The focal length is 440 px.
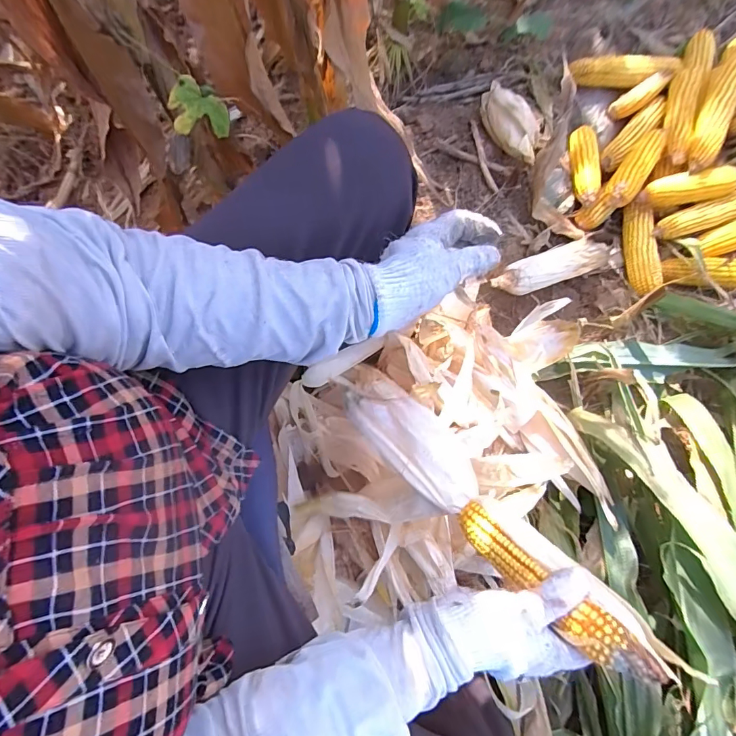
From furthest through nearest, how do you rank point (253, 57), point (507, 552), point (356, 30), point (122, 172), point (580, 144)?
point (580, 144), point (122, 172), point (356, 30), point (253, 57), point (507, 552)

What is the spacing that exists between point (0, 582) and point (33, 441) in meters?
0.061

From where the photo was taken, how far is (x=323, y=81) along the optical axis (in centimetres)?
69.9

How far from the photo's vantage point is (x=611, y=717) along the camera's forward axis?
21.95 inches

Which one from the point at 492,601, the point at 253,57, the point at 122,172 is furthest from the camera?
the point at 122,172

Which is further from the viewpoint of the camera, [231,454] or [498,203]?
[498,203]

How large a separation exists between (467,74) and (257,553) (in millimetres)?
992

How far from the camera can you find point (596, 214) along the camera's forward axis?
2.842 ft

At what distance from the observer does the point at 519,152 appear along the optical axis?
2.669 feet

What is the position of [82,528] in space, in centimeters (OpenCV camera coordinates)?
(-14.1, 7.9, 22.0)

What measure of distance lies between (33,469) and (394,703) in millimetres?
288

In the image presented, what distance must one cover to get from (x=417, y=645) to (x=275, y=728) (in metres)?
0.117

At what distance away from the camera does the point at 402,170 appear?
410 millimetres

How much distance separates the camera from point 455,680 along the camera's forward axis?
1.155 feet

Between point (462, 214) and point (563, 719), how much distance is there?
67.2 cm

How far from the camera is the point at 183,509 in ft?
0.966

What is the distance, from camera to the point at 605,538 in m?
0.670

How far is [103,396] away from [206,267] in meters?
0.132

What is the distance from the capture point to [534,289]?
0.841m

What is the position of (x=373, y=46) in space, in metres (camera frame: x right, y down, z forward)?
(0.012, -0.682, 0.943)

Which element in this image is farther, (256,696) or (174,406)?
(174,406)

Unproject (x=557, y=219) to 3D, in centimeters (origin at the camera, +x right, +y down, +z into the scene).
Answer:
(37.1, -29.1, 87.1)

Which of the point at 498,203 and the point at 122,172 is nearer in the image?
the point at 122,172
